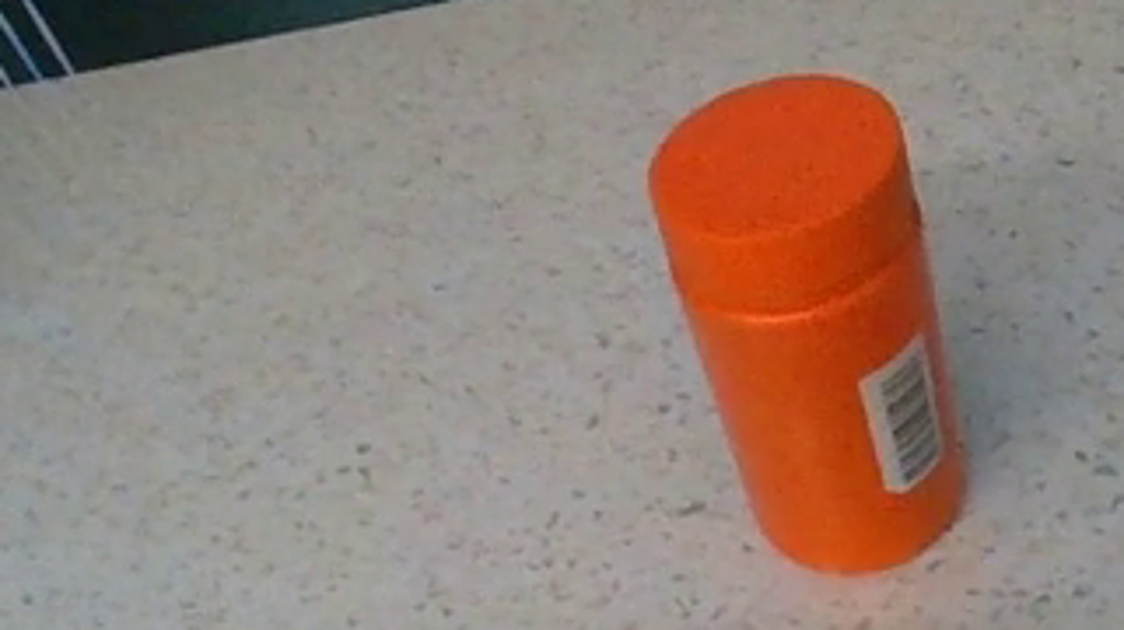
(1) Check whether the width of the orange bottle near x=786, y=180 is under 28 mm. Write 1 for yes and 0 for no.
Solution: 0
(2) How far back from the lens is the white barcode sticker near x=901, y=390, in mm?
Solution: 286 mm
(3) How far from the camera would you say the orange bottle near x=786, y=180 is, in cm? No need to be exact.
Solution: 26 cm
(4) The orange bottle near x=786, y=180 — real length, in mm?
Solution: 116 mm
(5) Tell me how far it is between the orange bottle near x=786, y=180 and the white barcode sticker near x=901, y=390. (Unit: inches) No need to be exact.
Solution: 2 in
